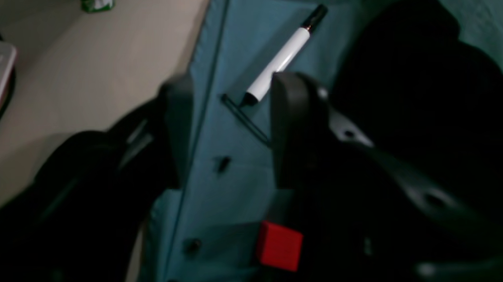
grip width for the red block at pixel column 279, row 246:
3.6 centimetres.
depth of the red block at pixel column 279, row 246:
22.2 centimetres.
